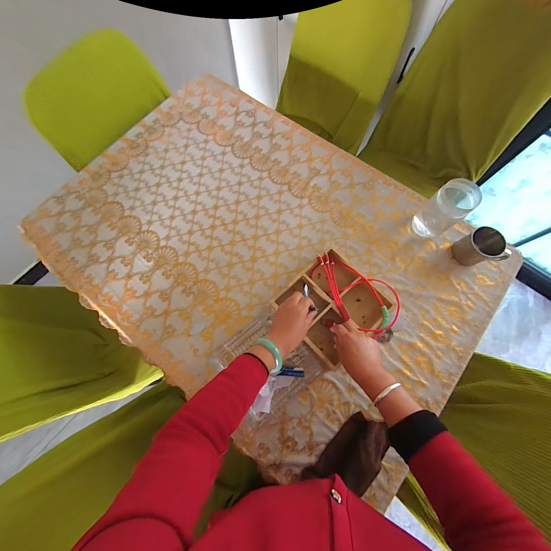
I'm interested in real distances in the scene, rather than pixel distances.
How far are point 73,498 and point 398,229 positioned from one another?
0.908 m

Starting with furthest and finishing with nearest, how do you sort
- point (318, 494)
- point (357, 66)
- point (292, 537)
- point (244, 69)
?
point (244, 69)
point (357, 66)
point (318, 494)
point (292, 537)

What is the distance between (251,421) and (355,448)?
0.210 metres

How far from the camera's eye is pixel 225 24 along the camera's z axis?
1.368 metres

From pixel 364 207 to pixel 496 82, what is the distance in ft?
1.883

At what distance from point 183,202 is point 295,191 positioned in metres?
0.311

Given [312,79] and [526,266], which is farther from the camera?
[526,266]

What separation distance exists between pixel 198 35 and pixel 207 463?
183.5 cm

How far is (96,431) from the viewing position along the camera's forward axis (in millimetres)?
577

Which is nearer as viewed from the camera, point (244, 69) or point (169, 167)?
point (169, 167)

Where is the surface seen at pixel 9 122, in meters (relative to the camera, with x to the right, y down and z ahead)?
(-1.297, -0.748, 1.180)

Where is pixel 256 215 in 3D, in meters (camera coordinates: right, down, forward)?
(-0.052, -0.161, 0.653)

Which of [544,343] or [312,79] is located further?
[544,343]

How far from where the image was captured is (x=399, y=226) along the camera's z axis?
635 mm

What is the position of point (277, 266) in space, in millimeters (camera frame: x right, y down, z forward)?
(5, -22, 606)

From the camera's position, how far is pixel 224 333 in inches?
22.39

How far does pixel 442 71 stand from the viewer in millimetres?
786

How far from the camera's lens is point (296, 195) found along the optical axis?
0.666 meters

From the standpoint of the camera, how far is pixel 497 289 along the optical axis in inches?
22.90

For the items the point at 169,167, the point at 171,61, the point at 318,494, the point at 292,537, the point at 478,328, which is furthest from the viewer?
the point at 171,61

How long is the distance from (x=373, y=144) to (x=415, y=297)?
78.8 centimetres

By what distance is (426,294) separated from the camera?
0.590 m

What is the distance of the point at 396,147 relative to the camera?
1.034 m
